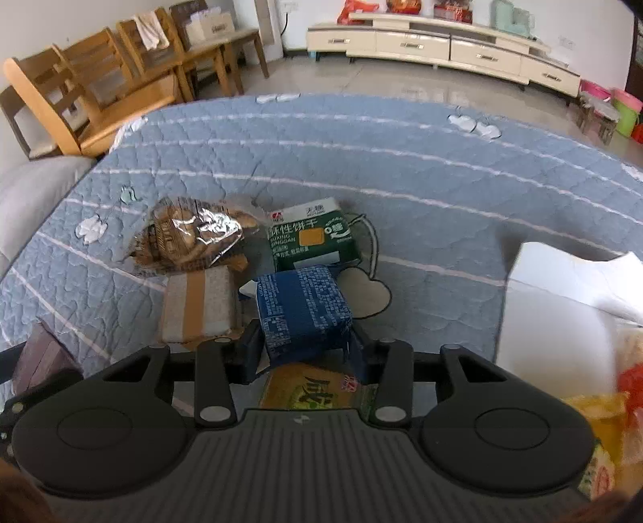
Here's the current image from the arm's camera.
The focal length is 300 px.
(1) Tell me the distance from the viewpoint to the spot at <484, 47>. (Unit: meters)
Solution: About 1.482 meters
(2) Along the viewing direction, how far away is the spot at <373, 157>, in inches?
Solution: About 10.6 inches
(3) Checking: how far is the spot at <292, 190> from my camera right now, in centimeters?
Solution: About 24.9 centimeters
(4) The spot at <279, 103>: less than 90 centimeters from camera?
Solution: Yes
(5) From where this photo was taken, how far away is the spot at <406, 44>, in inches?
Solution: About 66.6 inches
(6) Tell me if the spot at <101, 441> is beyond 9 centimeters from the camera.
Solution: No
